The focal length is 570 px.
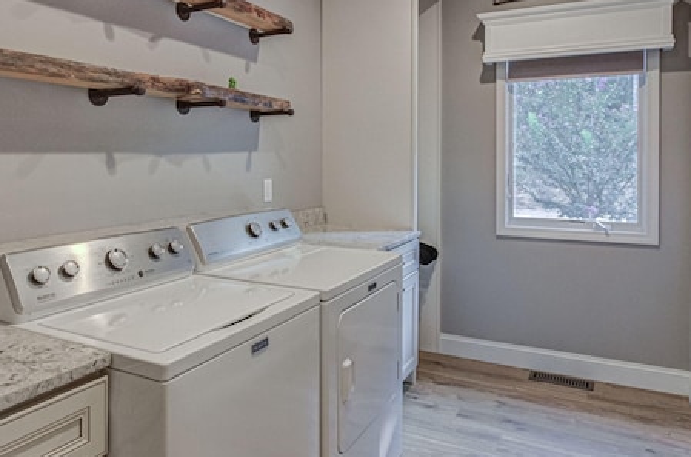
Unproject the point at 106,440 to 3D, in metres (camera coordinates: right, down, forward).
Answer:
(-0.52, 0.46, 1.22)

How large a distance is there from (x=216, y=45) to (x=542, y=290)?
2337 millimetres

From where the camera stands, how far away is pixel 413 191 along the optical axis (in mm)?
3160

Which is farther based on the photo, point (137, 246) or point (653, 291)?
point (653, 291)

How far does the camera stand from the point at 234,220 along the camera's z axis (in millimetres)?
2254

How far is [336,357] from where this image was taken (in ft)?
6.11

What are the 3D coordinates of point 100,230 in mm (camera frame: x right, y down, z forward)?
(-826, 5, 1855)

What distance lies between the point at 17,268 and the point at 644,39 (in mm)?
3071

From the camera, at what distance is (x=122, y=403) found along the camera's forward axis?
1199 mm

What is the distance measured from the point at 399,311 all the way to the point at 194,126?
1146 mm

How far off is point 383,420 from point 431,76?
2158 millimetres

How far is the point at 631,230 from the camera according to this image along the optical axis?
327 centimetres

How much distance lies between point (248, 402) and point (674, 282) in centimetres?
267

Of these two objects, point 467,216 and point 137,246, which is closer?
point 137,246

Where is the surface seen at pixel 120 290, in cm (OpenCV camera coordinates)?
(-66, 18, 164)

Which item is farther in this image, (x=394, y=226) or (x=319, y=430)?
(x=394, y=226)

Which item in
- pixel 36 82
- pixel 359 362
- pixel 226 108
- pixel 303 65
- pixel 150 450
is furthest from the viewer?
pixel 303 65

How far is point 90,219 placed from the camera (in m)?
1.82

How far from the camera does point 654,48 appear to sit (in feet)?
9.97

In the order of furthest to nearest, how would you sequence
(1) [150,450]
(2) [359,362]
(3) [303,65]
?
1. (3) [303,65]
2. (2) [359,362]
3. (1) [150,450]

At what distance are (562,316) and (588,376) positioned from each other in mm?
352

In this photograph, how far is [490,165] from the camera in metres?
3.52

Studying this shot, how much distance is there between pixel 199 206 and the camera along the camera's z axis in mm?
2324
